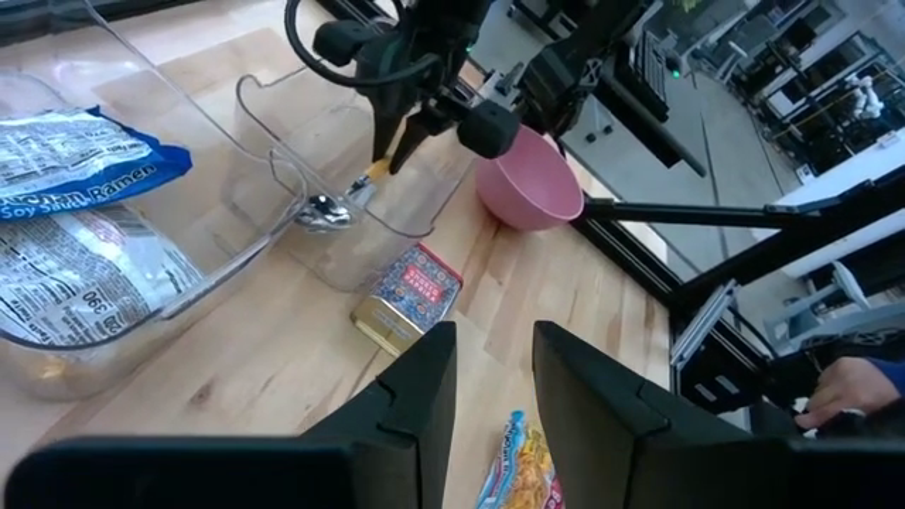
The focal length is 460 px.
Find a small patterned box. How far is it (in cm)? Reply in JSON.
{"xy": [410, 301], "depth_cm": 37.0}
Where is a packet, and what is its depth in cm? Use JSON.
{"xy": [79, 161], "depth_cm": 26.2}
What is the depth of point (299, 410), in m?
0.32
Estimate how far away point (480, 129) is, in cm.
37.9
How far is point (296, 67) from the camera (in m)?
0.51
